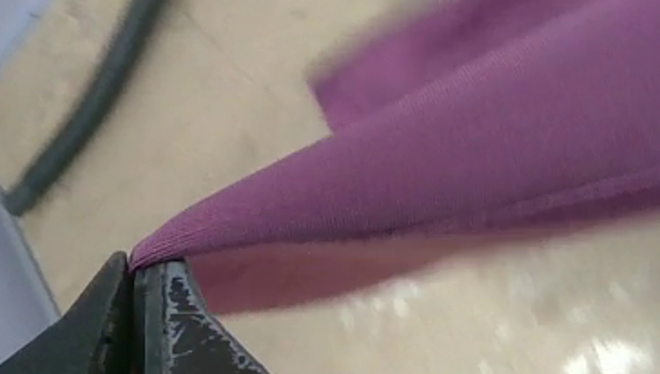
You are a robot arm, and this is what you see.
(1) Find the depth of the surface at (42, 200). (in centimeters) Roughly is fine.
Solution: Around 58 cm
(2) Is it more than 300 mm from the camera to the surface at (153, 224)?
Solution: Yes
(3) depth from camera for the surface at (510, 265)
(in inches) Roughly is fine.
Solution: Around 16 in
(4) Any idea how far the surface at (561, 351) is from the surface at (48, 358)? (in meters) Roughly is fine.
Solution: Around 0.35 m
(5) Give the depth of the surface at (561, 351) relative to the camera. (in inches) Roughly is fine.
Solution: Around 16 in
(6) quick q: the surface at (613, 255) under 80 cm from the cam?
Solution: Yes
